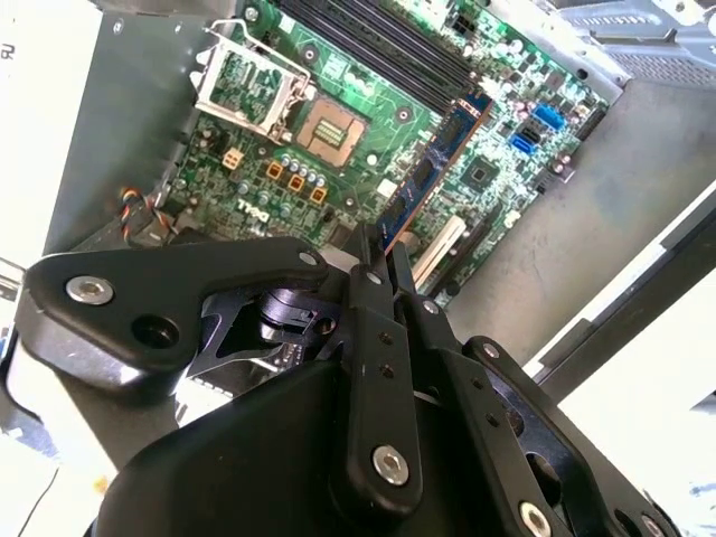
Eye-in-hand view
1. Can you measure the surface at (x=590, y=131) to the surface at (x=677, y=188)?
10 centimetres
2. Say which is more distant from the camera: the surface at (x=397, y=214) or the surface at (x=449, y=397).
the surface at (x=397, y=214)
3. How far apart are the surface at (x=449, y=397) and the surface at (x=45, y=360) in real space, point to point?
7 centimetres
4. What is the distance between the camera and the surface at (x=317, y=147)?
32 centimetres
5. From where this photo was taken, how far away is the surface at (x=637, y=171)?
26 centimetres
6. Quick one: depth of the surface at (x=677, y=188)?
22 centimetres
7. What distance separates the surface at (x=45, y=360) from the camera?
7 centimetres
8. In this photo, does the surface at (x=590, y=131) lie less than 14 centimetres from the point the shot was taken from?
no
